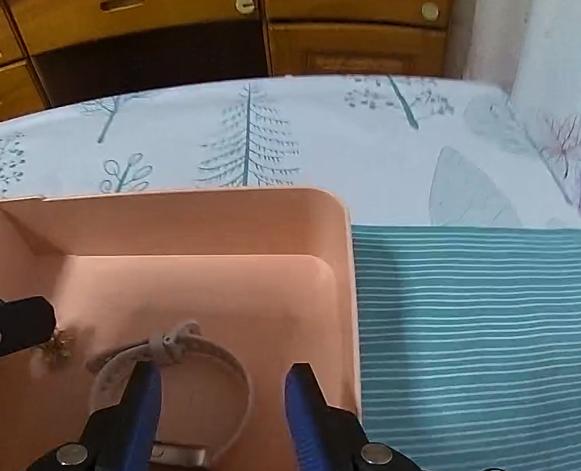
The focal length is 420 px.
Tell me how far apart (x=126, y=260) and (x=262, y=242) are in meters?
0.074

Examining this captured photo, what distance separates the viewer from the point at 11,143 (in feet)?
0.985

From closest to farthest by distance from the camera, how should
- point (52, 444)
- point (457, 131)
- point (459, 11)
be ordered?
point (52, 444)
point (457, 131)
point (459, 11)

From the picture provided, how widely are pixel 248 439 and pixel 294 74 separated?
73.8cm

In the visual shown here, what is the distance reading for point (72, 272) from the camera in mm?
205

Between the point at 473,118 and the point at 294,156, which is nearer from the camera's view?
the point at 294,156

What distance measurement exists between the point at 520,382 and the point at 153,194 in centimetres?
18.9

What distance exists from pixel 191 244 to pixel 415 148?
0.160 meters

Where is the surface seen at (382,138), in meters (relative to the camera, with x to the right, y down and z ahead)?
(0.063, -0.065, 0.272)

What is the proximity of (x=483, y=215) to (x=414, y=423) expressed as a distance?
13.0 centimetres

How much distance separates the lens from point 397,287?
19.8 cm

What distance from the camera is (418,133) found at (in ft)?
0.903

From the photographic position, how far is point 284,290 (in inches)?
7.76

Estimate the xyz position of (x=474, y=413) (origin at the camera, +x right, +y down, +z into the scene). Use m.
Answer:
(0.083, 0.073, 0.157)

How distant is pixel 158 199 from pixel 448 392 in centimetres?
15.4

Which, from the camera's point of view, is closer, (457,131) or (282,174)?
(282,174)

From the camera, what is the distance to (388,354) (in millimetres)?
176

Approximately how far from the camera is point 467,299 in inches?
7.59

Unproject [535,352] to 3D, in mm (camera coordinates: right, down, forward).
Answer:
(122, 52, 172)

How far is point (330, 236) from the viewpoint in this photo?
186 millimetres

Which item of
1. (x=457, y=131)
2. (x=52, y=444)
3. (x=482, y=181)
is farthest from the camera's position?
(x=457, y=131)

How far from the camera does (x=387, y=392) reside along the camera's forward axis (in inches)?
6.49

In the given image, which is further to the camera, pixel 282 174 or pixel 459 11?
pixel 459 11
